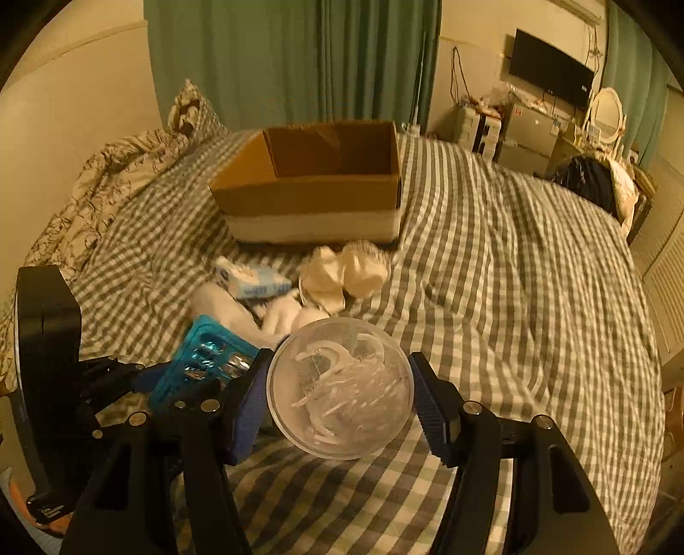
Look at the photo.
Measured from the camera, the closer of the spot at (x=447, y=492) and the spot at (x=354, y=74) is the spot at (x=447, y=492).
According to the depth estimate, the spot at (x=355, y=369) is 0.106 metres from the camera.
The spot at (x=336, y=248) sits 0.329 metres from the camera.
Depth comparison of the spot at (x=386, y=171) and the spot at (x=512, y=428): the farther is the spot at (x=386, y=171).
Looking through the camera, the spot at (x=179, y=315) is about 0.287 metres away.
